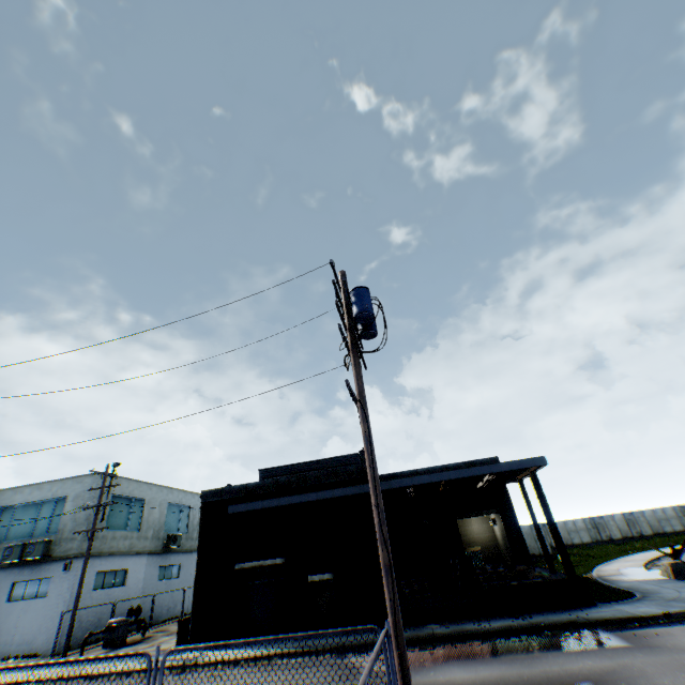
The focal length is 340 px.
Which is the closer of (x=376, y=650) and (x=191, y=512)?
(x=376, y=650)

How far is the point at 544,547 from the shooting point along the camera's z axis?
18188 millimetres

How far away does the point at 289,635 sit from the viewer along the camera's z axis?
5.25 m

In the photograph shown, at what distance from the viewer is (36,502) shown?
80.7 feet

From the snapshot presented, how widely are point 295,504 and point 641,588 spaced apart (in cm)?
1752

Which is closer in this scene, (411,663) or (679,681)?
(679,681)

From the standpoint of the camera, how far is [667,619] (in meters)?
12.1

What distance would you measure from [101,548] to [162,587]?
7.91m

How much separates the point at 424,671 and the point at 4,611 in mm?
26833

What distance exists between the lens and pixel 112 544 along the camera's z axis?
80.2 ft

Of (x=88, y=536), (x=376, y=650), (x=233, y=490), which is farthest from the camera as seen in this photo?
(x=88, y=536)

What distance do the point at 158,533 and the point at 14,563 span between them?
29.4 ft

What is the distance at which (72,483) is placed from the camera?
80.8 ft

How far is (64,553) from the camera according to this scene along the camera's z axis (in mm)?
22203

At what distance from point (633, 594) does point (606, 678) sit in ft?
35.4

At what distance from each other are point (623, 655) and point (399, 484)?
29.9 feet

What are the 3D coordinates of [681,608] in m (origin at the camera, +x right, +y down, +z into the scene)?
(12.34, 9.69, 12.48)

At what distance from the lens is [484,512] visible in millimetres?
20188

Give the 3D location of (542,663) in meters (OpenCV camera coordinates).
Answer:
(5.72, 9.19, 9.82)

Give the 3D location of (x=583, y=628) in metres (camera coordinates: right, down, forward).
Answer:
(8.68, 10.30, 12.32)

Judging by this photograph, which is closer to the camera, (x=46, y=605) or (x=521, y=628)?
(x=521, y=628)

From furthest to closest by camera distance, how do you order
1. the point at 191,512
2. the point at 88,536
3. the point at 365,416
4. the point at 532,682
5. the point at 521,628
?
the point at 191,512
the point at 88,536
the point at 521,628
the point at 532,682
the point at 365,416

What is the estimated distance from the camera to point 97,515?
21.5 metres
